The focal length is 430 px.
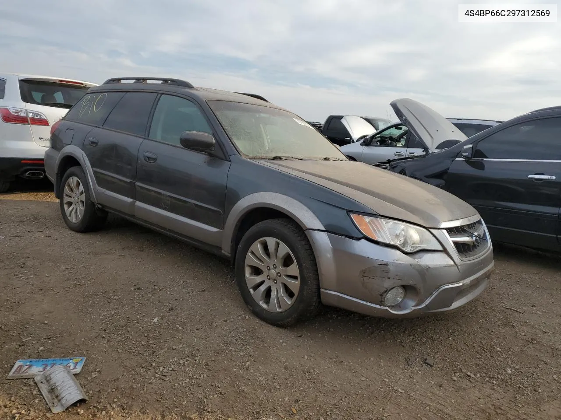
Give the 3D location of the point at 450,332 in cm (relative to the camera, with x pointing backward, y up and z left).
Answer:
(-298, -86, -118)

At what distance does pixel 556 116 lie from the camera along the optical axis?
4.23 m

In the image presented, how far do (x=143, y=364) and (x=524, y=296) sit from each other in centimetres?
315

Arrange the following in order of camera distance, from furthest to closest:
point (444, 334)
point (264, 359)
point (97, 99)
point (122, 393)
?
point (97, 99)
point (444, 334)
point (264, 359)
point (122, 393)

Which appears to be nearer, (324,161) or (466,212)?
(466,212)

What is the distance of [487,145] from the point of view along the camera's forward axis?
469 centimetres

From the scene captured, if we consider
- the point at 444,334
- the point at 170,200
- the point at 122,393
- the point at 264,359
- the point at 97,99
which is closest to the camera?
the point at 122,393

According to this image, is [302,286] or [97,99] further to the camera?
[97,99]

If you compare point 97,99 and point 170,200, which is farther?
point 97,99

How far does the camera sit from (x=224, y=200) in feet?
10.4

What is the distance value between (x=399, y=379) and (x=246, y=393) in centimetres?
88

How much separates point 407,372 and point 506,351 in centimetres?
78

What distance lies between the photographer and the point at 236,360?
2482 mm

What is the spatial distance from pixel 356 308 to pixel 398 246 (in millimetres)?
454

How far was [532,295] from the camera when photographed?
3.74m

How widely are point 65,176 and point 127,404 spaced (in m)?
3.35

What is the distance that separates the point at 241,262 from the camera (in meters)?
3.03

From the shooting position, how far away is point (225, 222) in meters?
3.17

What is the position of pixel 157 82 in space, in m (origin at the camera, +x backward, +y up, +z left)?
(-4.28, 1.27, 1.23)

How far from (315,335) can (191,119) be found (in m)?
2.05

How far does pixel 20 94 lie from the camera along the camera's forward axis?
19.7ft

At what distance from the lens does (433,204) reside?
292 cm

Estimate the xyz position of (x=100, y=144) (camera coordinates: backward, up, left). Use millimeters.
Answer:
(-4277, 658, 1794)
